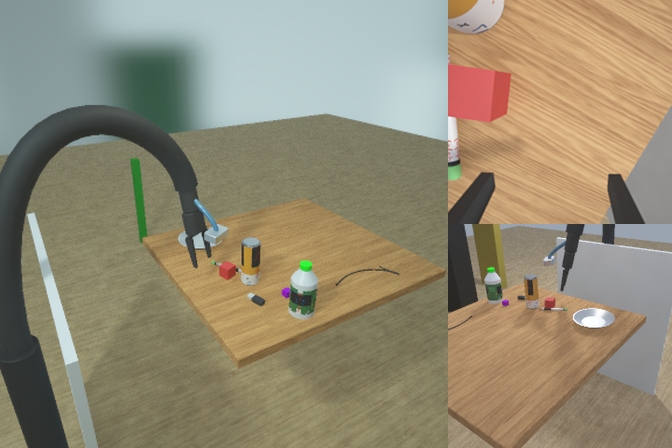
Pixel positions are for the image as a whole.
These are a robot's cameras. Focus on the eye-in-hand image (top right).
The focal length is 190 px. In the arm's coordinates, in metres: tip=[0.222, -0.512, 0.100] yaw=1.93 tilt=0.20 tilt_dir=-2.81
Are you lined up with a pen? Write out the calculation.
Pen: pixel (448, 121)
Where the gripper would land: (557, 143)
Error right in the image ≈ -0.089 m
Error up in the image ≈ 0.021 m
Image right, in the arm's axes = (cos(yaw), sin(yaw)) = (cos(1.93), sin(1.93)) = (-0.352, 0.936)
Image up, in the arm's axes = (-sin(yaw), cos(yaw)) = (-0.936, -0.352)
Move = error right × image right + error up × image up = -0.089 × (-0.352, 0.936) + 0.021 × (-0.936, -0.352) = (0.012, -0.091) m
New position = tip + move = (0.222, -0.512) + (0.012, -0.091) = (0.234, -0.603) m
Length of the move = √(0.012² + (-0.091)²) = 0.092 m
Lined up (within 0.02 m)? 0.092 ≥ 0.02, so no
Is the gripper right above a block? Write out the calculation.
Block: pixel (473, 93)
Where the gripper would land: (557, 143)
Error right in the image ≈ -0.054 m
Error up in the image ≈ 0.046 m
Image right, in the arm's axes = (cos(yaw), sin(yaw)) = (cos(1.93), sin(1.93)) = (-0.352, 0.936)
Image up, in the arm's axes = (-sin(yaw), cos(yaw)) = (-0.936, -0.352)
Move = error right × image right + error up × image up = -0.054 × (-0.352, 0.936) + 0.046 × (-0.936, -0.352) = (-0.024, -0.067) m
New position = tip + move = (0.222, -0.512) + (-0.024, -0.067) = (0.198, -0.579) m
Length of the move = √((-0.024)² + (-0.067)²) = 0.071 m
Lined up (within 0.02 m)? 0.071 ≥ 0.02, so no
